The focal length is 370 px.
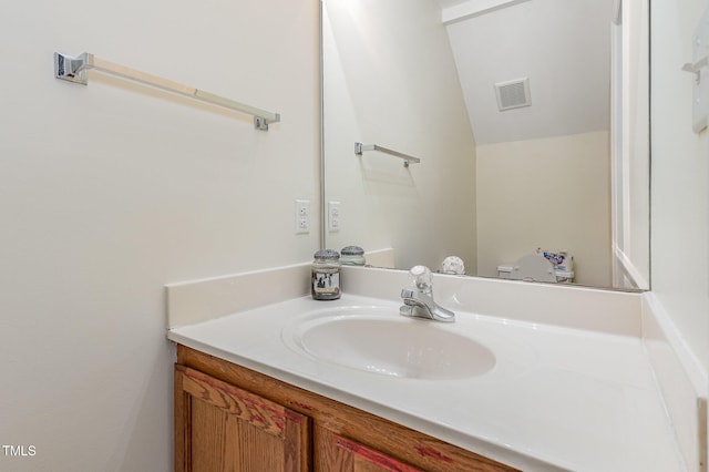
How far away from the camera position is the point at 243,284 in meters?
1.05

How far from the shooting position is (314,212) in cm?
132

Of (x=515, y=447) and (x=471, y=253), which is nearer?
(x=515, y=447)

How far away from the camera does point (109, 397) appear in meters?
0.79

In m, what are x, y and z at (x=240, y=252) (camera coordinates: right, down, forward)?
(-0.33, 0.05, 1.06)

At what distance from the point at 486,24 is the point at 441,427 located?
105cm

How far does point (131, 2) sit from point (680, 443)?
1218 mm

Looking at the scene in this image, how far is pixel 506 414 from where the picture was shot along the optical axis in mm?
493

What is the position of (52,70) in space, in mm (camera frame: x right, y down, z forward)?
(-588, -322, 713)

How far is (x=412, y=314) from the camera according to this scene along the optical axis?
99cm

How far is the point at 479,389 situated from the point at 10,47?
1004 mm

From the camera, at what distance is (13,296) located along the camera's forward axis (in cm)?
67

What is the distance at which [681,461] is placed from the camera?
1.28ft

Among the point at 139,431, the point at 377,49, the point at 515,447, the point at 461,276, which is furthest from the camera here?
the point at 377,49

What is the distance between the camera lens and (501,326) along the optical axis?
91 centimetres

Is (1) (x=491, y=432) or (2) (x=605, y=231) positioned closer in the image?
(1) (x=491, y=432)

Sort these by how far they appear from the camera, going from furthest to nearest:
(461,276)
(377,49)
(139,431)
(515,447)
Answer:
(377,49) → (461,276) → (139,431) → (515,447)

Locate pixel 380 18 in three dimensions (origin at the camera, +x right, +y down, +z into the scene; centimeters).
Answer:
(10, -80, 135)

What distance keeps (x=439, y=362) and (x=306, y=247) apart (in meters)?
0.61

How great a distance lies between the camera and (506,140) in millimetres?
1012

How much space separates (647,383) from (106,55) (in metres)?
1.20

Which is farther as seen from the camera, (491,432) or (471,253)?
(471,253)

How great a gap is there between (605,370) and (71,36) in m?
1.20
